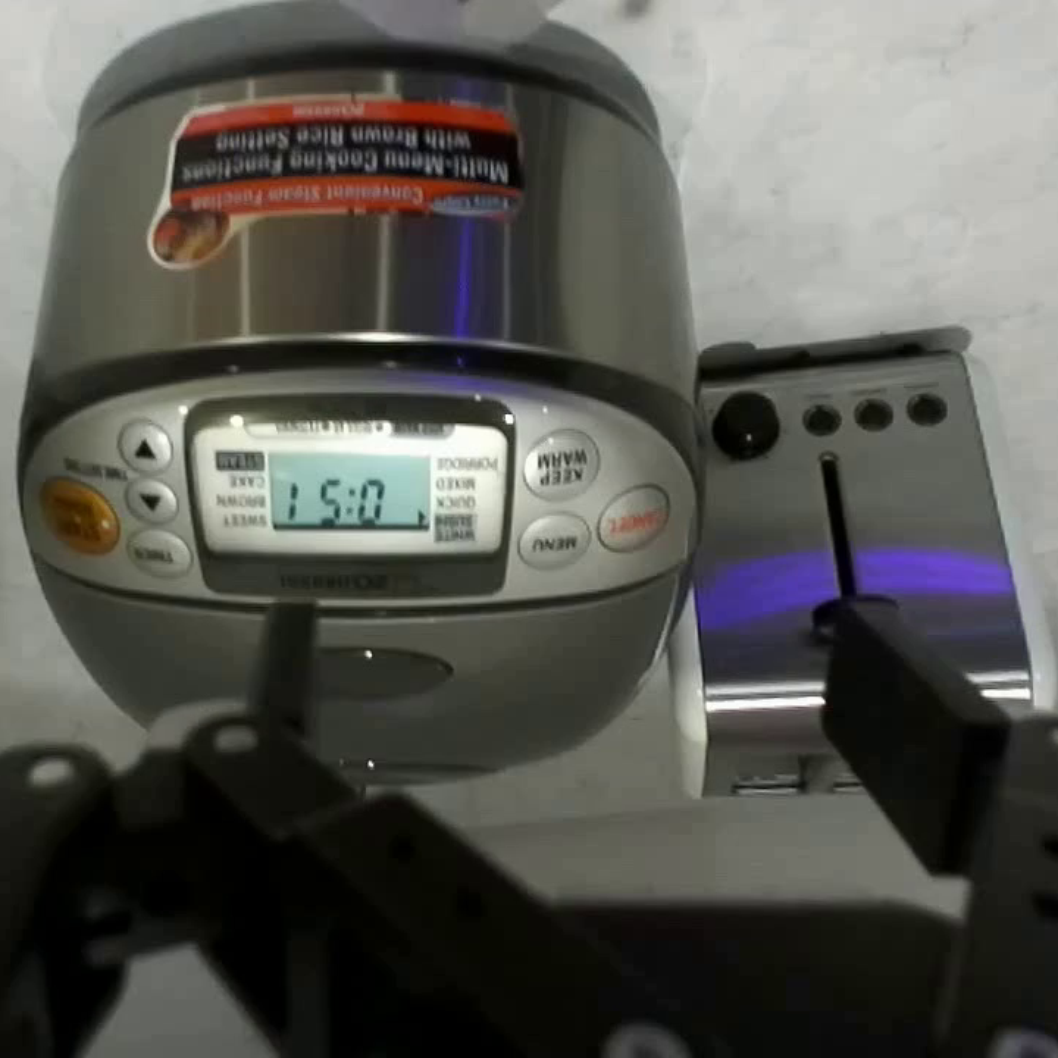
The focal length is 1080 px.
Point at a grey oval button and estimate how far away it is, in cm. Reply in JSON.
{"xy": [359, 673], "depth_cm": 33.0}
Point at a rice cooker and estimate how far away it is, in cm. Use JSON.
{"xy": [359, 401], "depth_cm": 27.9}
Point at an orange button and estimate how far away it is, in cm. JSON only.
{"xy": [78, 516], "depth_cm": 30.4}
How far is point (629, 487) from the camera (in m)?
0.29
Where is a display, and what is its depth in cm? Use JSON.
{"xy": [340, 490], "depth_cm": 29.6}
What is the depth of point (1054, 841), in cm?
9.3
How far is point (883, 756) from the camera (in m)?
0.14
